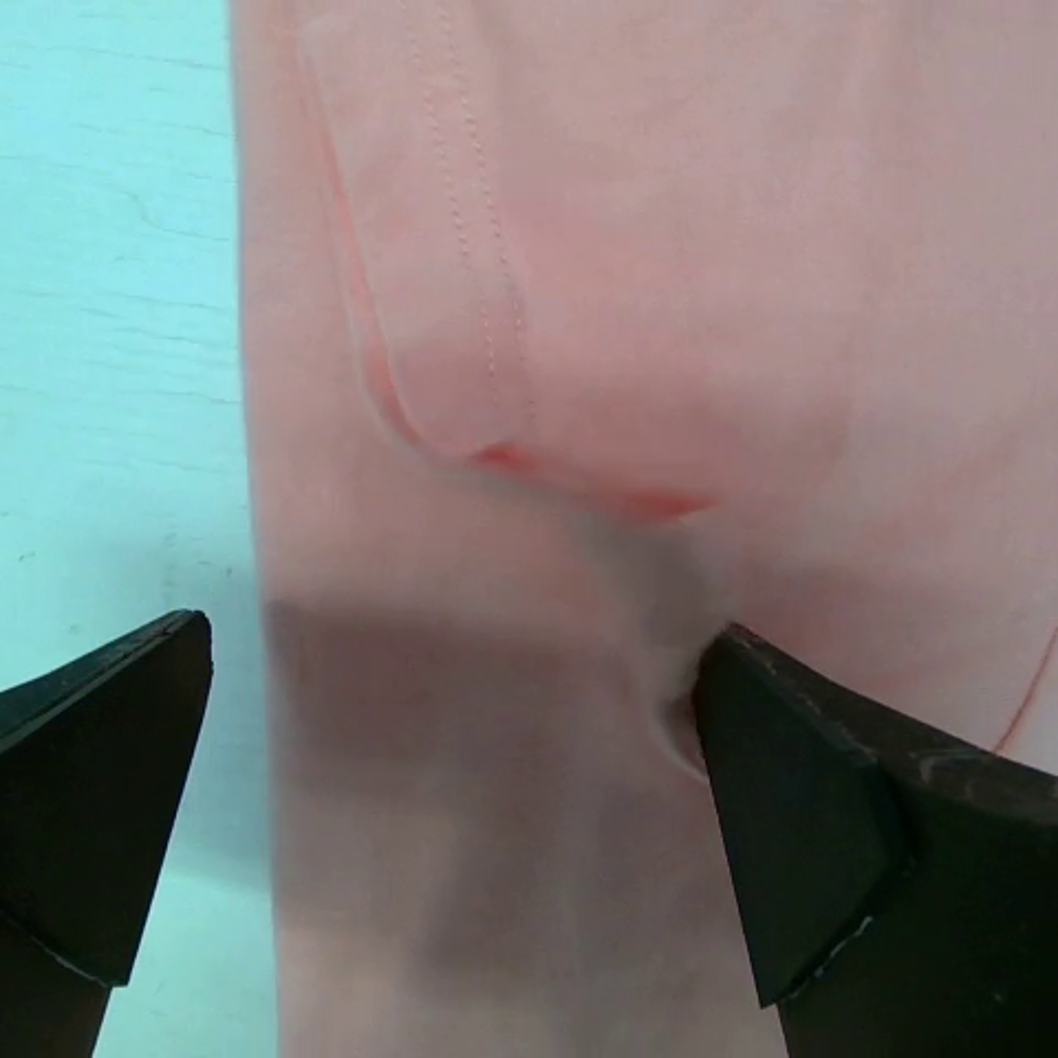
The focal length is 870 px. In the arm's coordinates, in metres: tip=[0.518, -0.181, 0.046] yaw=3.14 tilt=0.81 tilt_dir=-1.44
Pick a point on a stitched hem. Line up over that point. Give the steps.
Stitched hem: at (452, 289)
Going straight down, the gripper lands at: (465, 613)
Error right in the picture ≈ -0.002 m
Error up in the picture ≈ 0.062 m
Picture right, in the arm's axes = (cos(yaw), sin(yaw)) = (cos(3.14), sin(3.14)) = (-1.000, 0.002)
Picture up, in the arm's axes = (-sin(yaw), cos(yaw)) = (-0.002, -1.000)
Move = error right × picture right + error up × picture up = -0.002 × (-1.000, 0.002) + 0.062 × (-0.002, -1.000) = (0.002, -0.062) m
Target = tip + move = (0.518, -0.181) + (0.002, -0.062) = (0.520, -0.243) m
Length of the move = √(0.002² + (-0.062)²) = 0.062 m
Lined up to begin with (within 0.02 m)? 0.062 ≥ 0.02, so no
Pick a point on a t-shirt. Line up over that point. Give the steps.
T-shirt: at (781, 265)
Going straight down, the gripper lands at: (465, 613)
Error right in the picture ≈ 0.058 m
Error up in the picture ≈ 0.065 m
Picture right, in the arm's axes = (cos(yaw), sin(yaw)) = (cos(3.14), sin(3.14)) = (-1.000, 0.002)
Picture up, in the arm's axes = (-sin(yaw), cos(yaw)) = (-0.002, -1.000)
Move = error right × picture right + error up × picture up = 0.058 × (-1.000, 0.002) + 0.065 × (-0.002, -1.000) = (-0.058, -0.065) m
Target = tip + move = (0.518, -0.181) + (-0.058, -0.065) = (0.460, -0.246) m
Length of the move = √((-0.058)² + (-0.065)²) = 0.087 m
Lined up to begin with (within 0.02 m)? 0.087 ≥ 0.02, so no
